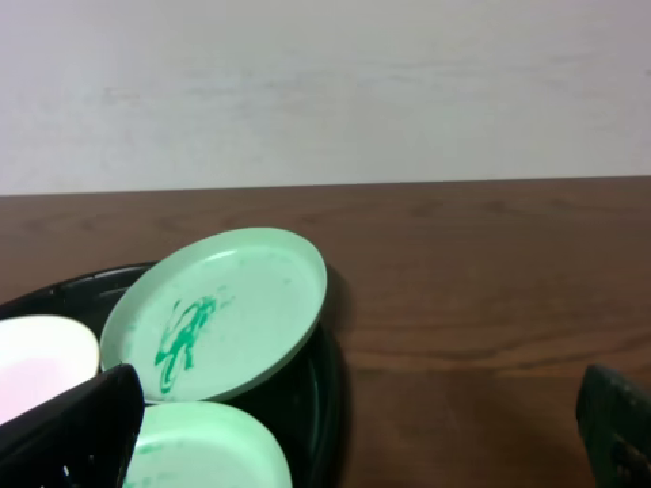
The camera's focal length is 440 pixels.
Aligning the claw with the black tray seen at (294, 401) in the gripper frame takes 40 millimeters to the left and 149 millimeters down.
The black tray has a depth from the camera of 295 millimeters.
